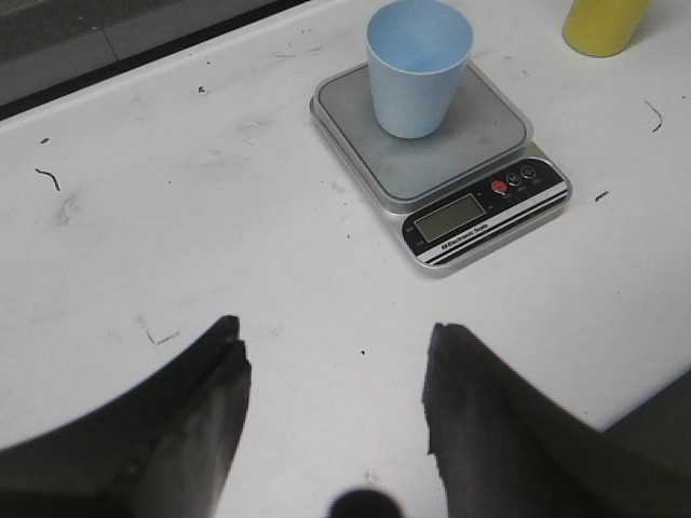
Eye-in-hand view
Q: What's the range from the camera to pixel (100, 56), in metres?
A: That's 0.511 m.
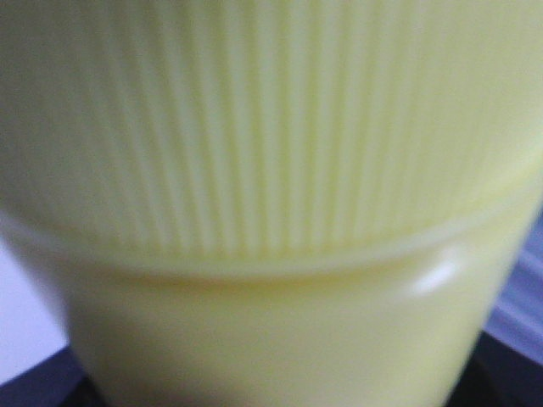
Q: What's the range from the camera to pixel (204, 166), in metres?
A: That's 0.107 m.
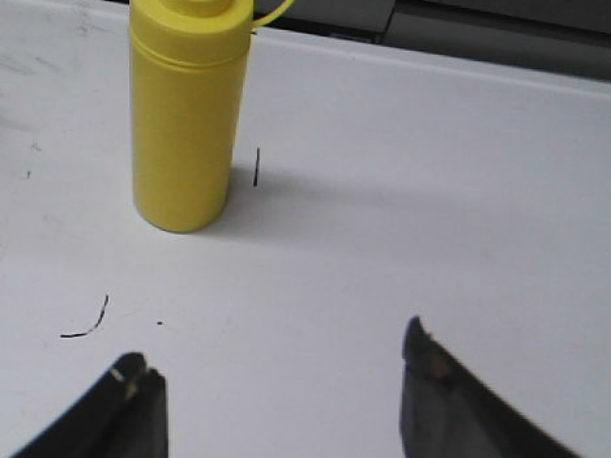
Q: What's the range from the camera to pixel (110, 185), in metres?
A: That's 0.434 m.
